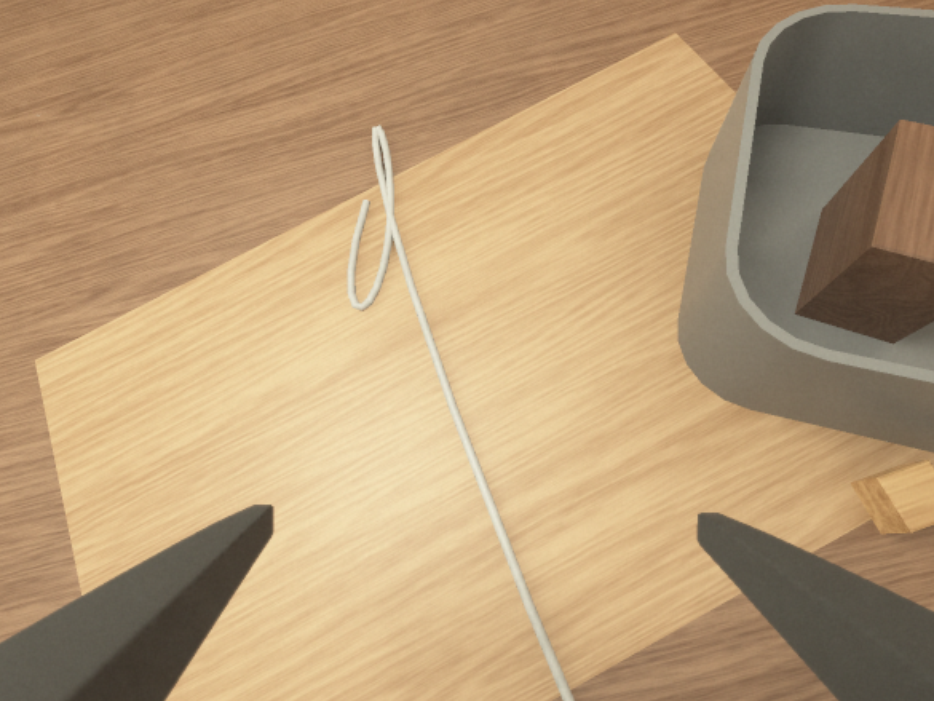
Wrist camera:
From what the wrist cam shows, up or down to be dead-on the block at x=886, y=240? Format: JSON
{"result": "up"}
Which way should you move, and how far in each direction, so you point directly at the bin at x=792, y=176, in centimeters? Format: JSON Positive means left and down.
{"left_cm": -16.1, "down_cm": -11.7}
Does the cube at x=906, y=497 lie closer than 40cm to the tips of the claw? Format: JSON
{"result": true}
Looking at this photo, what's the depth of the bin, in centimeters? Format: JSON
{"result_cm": 27.8}
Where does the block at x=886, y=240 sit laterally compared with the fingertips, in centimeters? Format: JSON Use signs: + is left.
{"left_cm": -14.3}
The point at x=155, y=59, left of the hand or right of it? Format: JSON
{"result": "left"}
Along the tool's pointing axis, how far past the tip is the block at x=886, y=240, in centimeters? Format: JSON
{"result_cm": 5.9}
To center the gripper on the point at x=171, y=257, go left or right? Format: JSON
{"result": "left"}
